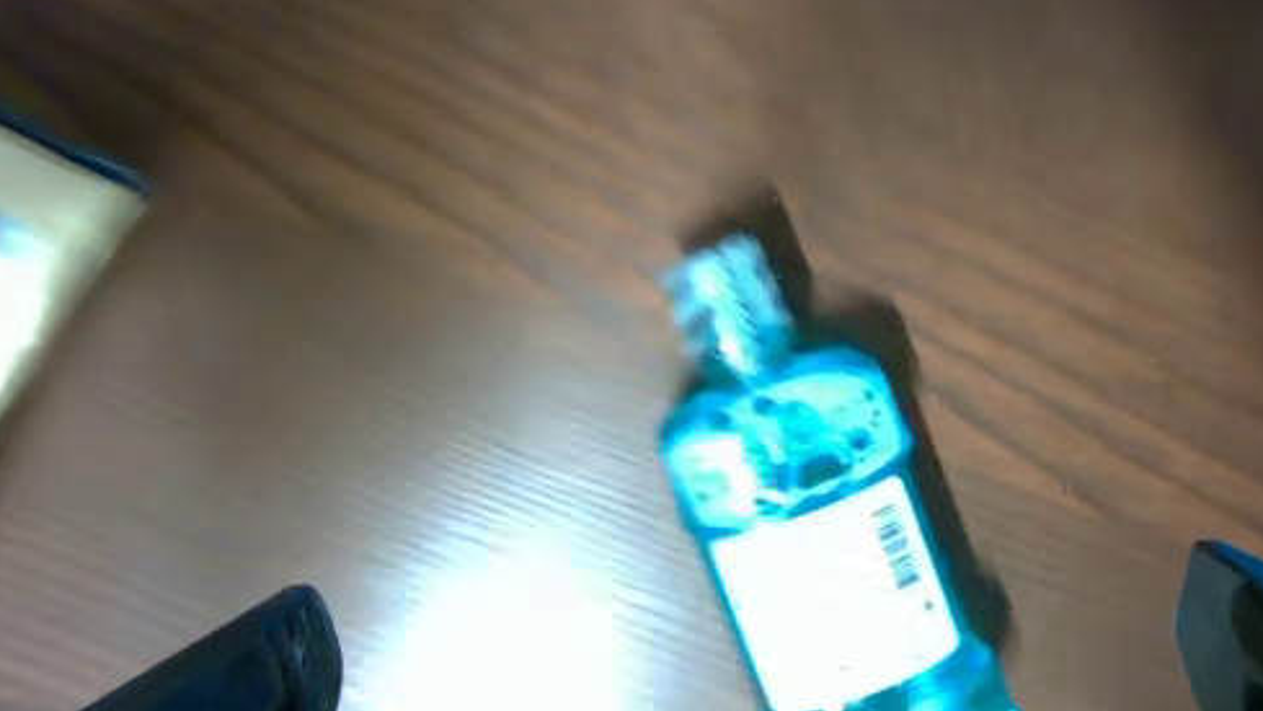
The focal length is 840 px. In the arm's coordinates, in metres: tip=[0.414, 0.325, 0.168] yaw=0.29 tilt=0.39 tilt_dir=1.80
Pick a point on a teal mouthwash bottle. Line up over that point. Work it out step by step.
Teal mouthwash bottle: at (783, 435)
Going straight down, the gripper lands at: (717, 430)
Error right in the picture ≈ 0.018 m
Error up in the picture ≈ -0.001 m
Picture right, in the arm's axes = (cos(yaw), sin(yaw)) = (cos(0.29), sin(0.29)) = (0.958, 0.286)
Picture up, in the arm's axes = (-sin(yaw), cos(yaw)) = (-0.286, 0.958)
Move = error right * picture right + error up * picture up = 0.018 * (0.958, 0.286) + (-0.001) * (-0.286, 0.958) = (0.018, 0.004) m
Target = tip + move = (0.414, 0.325) + (0.018, 0.004) = (0.432, 0.329) m
Length of the move = sqrt(0.018^2 + 0.004^2) = 0.018 m
Lined up to begin with (within 0.02 m)? 0.018 < 0.02, so yes
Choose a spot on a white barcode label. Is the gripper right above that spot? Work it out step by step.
White barcode label: at (830, 580)
Going straight down, the gripper lands at: (717, 430)
Error right in the picture ≈ 0.032 m
Error up in the picture ≈ -0.042 m
Picture right, in the arm's axes = (cos(yaw), sin(yaw)) = (cos(0.29), sin(0.29)) = (0.958, 0.286)
Picture up, in the arm's axes = (-sin(yaw), cos(yaw)) = (-0.286, 0.958)
Move = error right * picture right + error up * picture up = 0.032 * (0.958, 0.286) + (-0.042) * (-0.286, 0.958) = (0.043, -0.031) m
Target = tip + move = (0.414, 0.325) + (0.043, -0.031) = (0.457, 0.294) m
Length of the move = sqrt(0.043^2 + (-0.031)^2) = 0.053 m
Lined up (within 0.02 m)? 0.053 >= 0.02, so no
